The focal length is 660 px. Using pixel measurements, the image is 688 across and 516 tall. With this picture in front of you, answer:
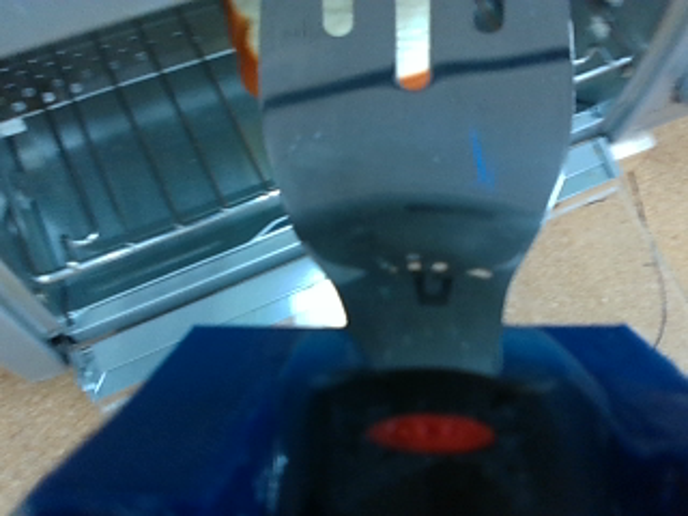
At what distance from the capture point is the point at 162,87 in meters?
0.29

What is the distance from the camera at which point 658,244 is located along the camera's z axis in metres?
0.41

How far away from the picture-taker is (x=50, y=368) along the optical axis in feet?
0.89

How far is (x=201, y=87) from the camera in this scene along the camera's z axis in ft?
0.97

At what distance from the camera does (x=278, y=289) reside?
0.994ft

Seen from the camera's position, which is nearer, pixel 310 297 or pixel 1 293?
pixel 1 293

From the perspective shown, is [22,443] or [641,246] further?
[641,246]

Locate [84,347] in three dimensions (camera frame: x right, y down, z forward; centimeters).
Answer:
(-11.4, 3.8, 28.0)

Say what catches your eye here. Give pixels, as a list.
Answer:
- grey slotted spatula (420,173)

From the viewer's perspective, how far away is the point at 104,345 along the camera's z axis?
284 mm

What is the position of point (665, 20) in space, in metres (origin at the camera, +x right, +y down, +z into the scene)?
(0.134, -0.102, 0.285)

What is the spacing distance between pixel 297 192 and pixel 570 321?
32.4cm

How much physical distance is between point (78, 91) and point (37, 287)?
0.10 meters

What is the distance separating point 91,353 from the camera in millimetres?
282

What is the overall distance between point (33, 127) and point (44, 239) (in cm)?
6.3

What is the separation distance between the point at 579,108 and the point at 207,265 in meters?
0.20

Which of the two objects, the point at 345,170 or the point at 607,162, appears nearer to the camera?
the point at 345,170

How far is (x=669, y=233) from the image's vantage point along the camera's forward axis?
1.364 ft
